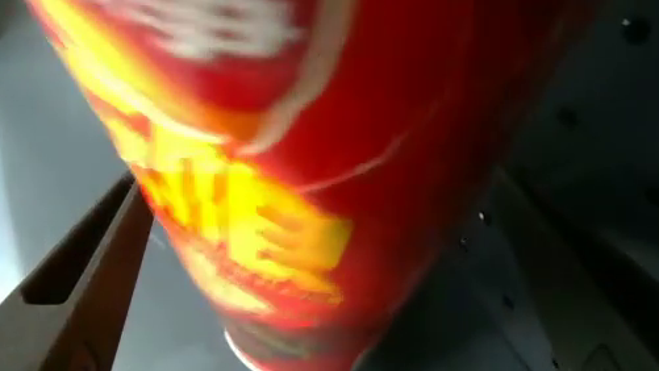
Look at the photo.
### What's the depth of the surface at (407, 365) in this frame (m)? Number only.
0.169

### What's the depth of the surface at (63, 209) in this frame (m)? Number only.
0.187

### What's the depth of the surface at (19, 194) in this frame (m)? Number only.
0.190

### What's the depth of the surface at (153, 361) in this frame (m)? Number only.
0.157

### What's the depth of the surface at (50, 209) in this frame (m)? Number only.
0.186

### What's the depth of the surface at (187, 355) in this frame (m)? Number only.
0.159

